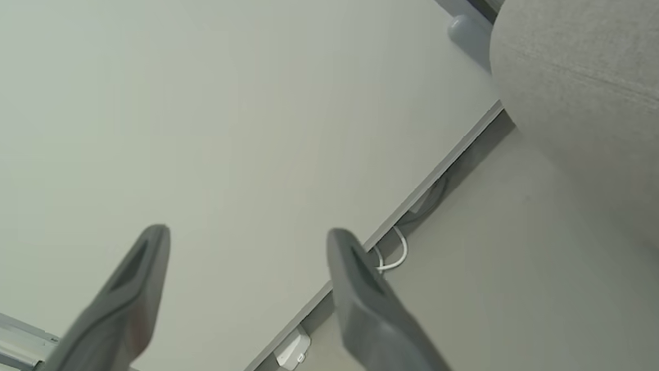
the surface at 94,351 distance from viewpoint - 6 cm.
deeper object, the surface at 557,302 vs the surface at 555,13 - The surface at 557,302.
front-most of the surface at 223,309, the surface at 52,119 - The surface at 52,119.
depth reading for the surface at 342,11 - 65 cm.
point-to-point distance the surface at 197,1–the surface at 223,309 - 61 cm.
